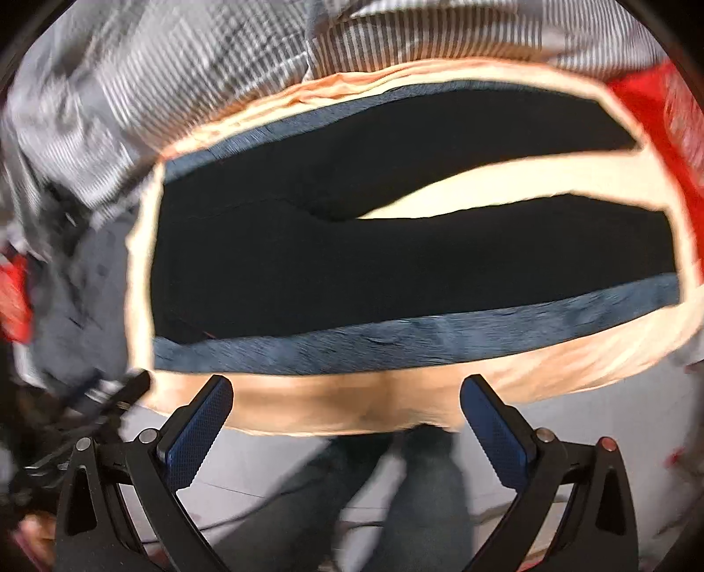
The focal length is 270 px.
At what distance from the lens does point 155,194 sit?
0.374 meters

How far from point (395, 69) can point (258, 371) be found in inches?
18.61

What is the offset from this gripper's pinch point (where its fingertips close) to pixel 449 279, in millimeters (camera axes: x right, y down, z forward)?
(96, -53, 117)

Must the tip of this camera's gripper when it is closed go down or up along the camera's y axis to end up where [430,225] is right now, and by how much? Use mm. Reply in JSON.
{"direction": "up", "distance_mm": 108}

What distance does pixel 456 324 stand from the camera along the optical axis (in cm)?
24.2

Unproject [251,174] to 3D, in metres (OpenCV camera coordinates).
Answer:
(-0.128, -0.164, 0.324)

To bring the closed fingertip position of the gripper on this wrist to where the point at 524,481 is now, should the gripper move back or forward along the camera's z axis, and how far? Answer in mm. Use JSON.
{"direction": "back", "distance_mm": 75}

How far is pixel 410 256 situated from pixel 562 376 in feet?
0.778

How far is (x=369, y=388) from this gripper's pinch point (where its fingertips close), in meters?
0.172

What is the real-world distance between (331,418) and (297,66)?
503 millimetres

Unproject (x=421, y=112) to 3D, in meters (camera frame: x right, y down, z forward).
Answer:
(0.096, -0.238, 0.283)

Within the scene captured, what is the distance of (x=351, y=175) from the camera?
0.295 m

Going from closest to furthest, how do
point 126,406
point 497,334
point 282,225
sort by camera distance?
point 126,406 < point 497,334 < point 282,225

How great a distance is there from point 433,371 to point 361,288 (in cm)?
11.2

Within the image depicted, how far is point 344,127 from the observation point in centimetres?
31.1

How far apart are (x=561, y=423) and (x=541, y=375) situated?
0.732 m

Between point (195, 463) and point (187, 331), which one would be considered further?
point (187, 331)

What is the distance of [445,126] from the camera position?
27.3 centimetres

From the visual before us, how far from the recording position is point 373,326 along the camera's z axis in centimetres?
25.9

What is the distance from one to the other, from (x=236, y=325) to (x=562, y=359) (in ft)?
1.230

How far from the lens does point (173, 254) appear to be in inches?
12.89

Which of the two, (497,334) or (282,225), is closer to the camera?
(497,334)

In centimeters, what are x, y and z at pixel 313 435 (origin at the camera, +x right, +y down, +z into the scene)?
(-4.7, 18.8, 33.6)

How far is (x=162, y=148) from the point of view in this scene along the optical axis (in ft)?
1.234

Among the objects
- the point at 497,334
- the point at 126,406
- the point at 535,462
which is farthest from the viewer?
the point at 497,334

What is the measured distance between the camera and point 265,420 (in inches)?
13.00

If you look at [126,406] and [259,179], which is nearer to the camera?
[126,406]
